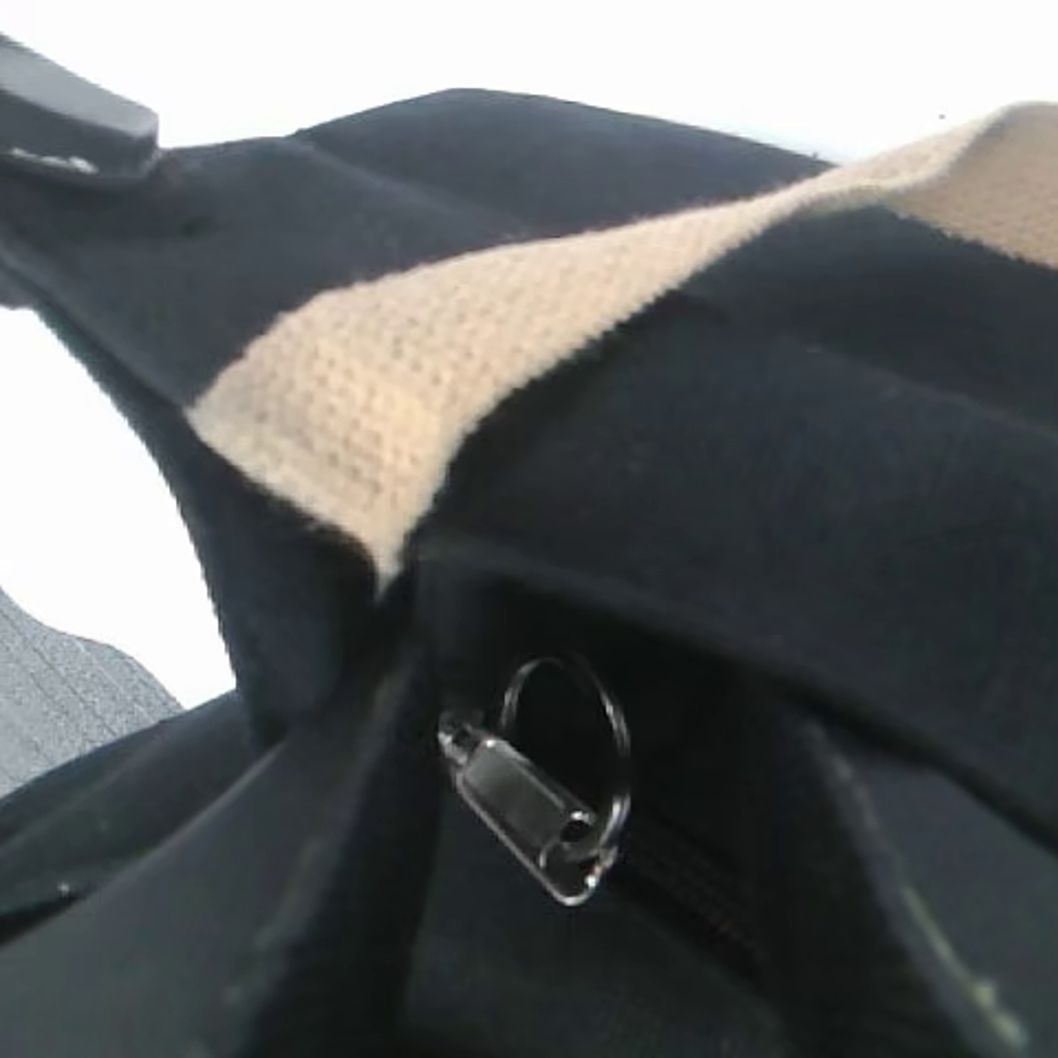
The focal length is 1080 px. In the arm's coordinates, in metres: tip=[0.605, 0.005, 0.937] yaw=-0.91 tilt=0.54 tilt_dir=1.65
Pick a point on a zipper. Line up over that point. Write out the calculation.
Zipper: at (554, 805)
Spot straight below the gripper: (589, 715)
Offset right in the image ~ 0.001 m
Offset up in the image ~ -0.005 m
Image right, in the arm's axes = (cos(yaw), sin(yaw)) = (cos(-0.91), sin(-0.91)) = (0.614, -0.790)
Image up, in the arm's axes = (-sin(yaw), cos(yaw)) = (0.790, 0.614)
Move = offset right * image right + offset up * image up = 0.001 * (0.614, -0.790) + (-0.005) * (0.790, 0.614) = (-0.003, -0.004) m
New position = tip + move = (0.605, 0.005) + (-0.003, -0.004) = (0.602, 0.001) m
Length of the move = sqrt((-0.003)**2 + (-0.004)**2) = 0.005 m
Lined up to begin with (within 0.02 m)? 0.005 < 0.02, so yes
